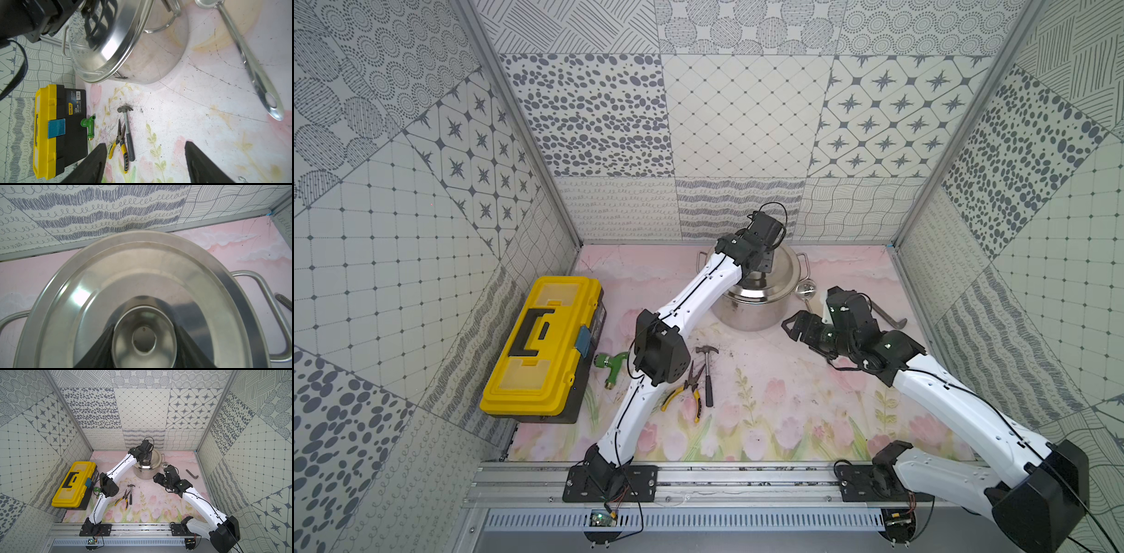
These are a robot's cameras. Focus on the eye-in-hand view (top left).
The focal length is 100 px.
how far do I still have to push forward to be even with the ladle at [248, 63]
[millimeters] 124 mm.
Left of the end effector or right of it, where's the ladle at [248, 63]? Right.
